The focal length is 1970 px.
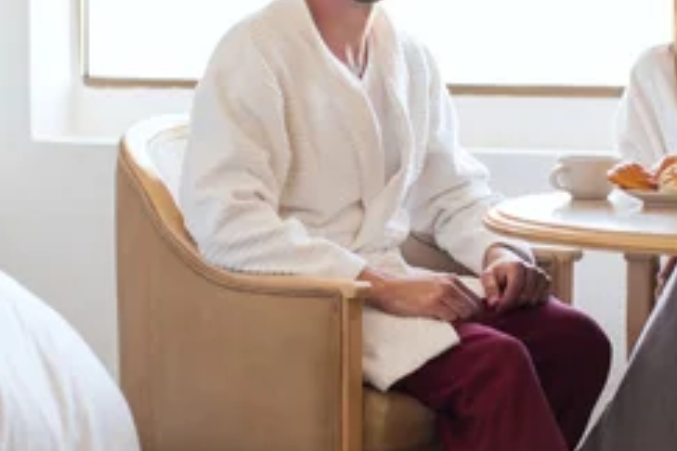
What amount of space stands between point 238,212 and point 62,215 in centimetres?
130

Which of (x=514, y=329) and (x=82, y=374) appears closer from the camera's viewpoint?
(x=82, y=374)

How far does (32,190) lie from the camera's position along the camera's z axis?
13.8ft

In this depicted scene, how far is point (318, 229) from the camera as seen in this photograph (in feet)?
10.4

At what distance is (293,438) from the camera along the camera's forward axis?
2936 millimetres

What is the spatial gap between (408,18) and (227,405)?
1473 mm

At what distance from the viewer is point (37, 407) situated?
229cm

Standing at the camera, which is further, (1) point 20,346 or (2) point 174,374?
(2) point 174,374

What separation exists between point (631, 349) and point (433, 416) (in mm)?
575

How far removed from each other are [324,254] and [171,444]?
15.5 inches

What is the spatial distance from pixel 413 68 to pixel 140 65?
1.21 metres

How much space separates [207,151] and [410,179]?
0.40m

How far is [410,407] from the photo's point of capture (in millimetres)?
2939

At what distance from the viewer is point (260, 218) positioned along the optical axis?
9.79 feet

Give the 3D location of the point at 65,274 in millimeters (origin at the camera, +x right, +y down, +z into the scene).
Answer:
(-584, 104, 4226)

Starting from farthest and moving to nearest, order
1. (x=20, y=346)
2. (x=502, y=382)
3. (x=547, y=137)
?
(x=547, y=137)
(x=502, y=382)
(x=20, y=346)

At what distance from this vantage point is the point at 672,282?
323 cm

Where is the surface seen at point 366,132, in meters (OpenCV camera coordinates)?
(0.04, -0.15, 3.17)

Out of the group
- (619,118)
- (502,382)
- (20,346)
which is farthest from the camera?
(619,118)

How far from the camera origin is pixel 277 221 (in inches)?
118

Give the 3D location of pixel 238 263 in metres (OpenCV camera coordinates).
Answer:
(-0.15, 0.06, 3.00)

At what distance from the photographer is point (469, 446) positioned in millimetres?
2883
